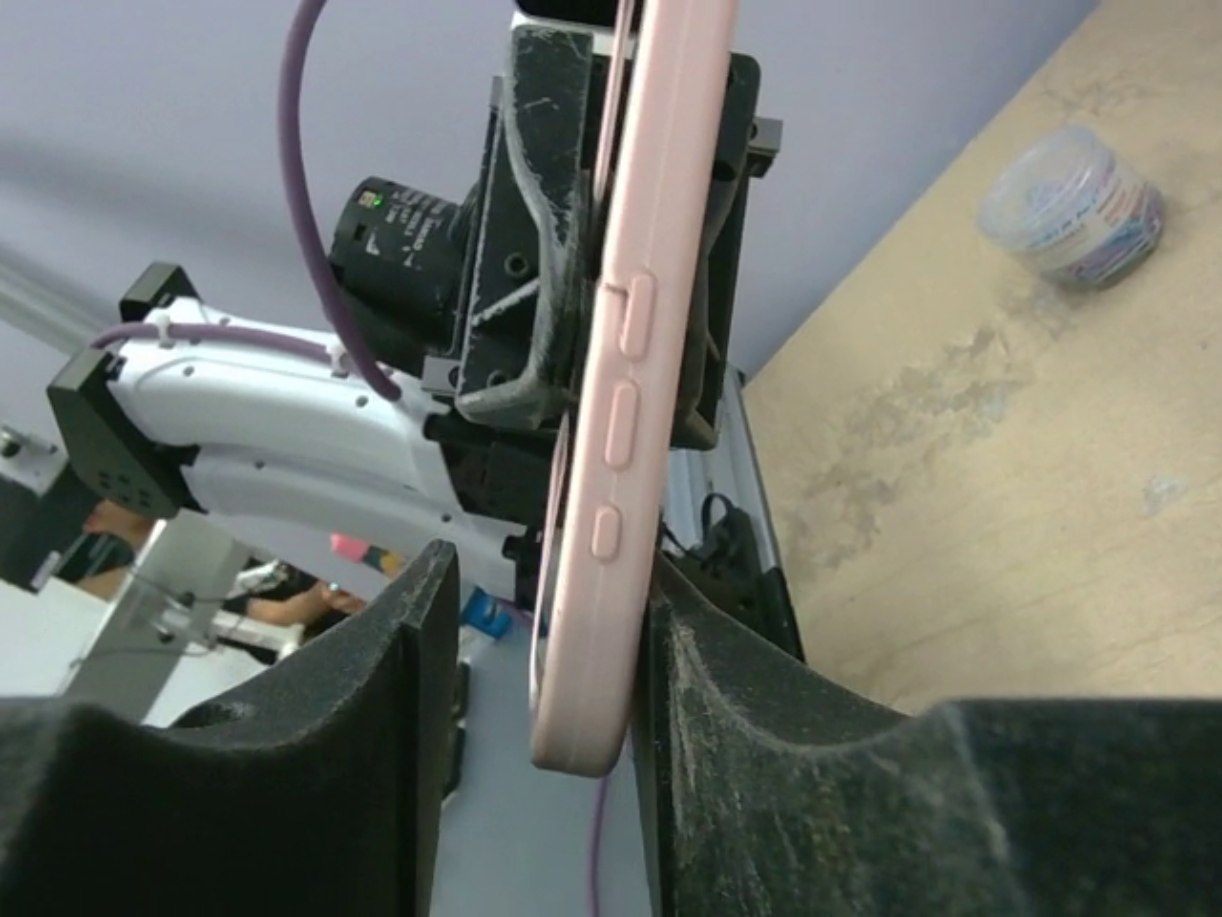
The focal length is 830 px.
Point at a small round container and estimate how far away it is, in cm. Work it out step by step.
Pixel: (1070, 214)
Edge pixels: (1015, 162), (1133, 266)
Apparent size = √((1133 - 1015)² + (266 - 162)²) = 157 px
True size ≈ 7.1 cm
Distance from the camera = focal length × true size / apparent size = 830 × 7.1 / 157 = 37.5 cm
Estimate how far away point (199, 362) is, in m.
0.39
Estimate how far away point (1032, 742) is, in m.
0.03
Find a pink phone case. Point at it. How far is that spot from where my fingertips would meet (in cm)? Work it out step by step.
Where the fingertips would meet: pixel (539, 556), depth ≈ 15.0 cm
Pink phone case: pixel (602, 524), depth ≈ 10.5 cm
Ahead = object depth - fingertip depth = 10.5 - 15.0 = -4.5 cm
Right of the fingertips ≈ 0.8 cm
Down from the fingertips ≈ -0.9 cm
Distance = √(ahead² + right² + down²) = √((-4.5)² + 0.8² + (-0.9)²) = 4.7 cm
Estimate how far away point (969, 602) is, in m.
0.36
